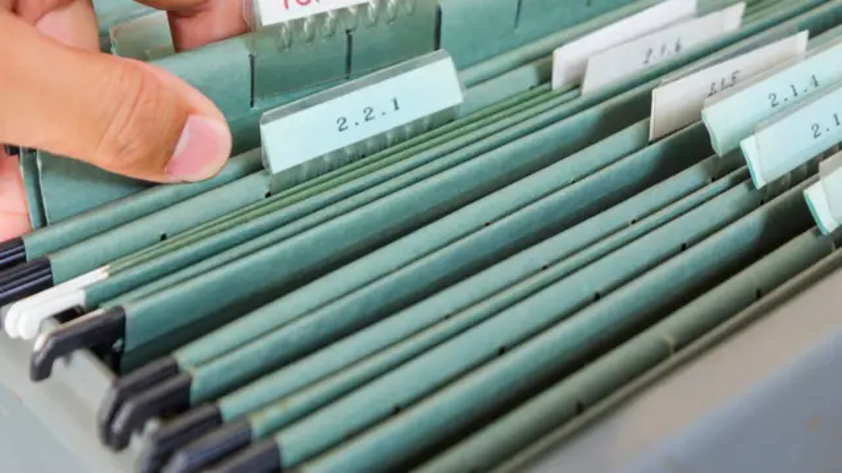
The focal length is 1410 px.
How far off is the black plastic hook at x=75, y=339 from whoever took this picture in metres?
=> 0.249
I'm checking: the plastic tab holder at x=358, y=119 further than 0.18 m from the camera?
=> yep
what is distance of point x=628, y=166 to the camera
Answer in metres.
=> 0.294
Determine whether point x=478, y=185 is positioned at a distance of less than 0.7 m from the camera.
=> yep
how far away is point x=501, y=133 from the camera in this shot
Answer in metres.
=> 0.304
